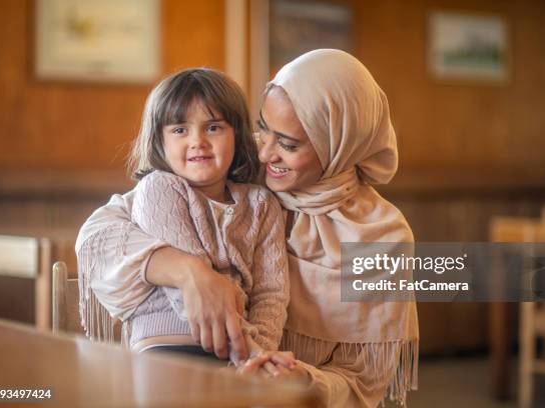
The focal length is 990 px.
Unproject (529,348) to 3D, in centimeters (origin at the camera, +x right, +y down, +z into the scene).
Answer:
(124, 70, 476)

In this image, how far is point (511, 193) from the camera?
6.00 m

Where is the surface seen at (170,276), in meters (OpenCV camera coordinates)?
(-0.17, 0.12, 1.68)

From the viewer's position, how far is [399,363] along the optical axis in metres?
1.91

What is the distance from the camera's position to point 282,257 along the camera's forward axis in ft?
6.06

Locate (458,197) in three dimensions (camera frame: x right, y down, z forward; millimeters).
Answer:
(1095, -38, 5799)

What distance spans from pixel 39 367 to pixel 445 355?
481cm

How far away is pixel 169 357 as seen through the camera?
4.36 feet

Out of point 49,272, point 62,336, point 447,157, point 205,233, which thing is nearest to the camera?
point 62,336

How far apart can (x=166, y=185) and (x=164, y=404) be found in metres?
0.77

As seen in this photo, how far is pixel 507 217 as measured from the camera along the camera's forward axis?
5982mm

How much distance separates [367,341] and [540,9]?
5.03 m

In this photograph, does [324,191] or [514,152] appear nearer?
[324,191]

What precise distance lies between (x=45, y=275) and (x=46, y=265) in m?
0.04

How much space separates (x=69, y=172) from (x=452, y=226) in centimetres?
233

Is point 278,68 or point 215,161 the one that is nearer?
point 215,161

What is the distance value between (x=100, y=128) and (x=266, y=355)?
335 centimetres

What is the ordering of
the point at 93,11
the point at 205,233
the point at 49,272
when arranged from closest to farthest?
the point at 205,233
the point at 49,272
the point at 93,11

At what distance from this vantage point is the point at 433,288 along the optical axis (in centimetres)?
201

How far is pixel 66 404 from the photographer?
1.06m

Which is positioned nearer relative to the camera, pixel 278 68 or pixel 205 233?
pixel 205 233

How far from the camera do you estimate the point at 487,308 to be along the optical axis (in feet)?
19.7

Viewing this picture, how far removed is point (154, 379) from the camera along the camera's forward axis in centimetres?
117
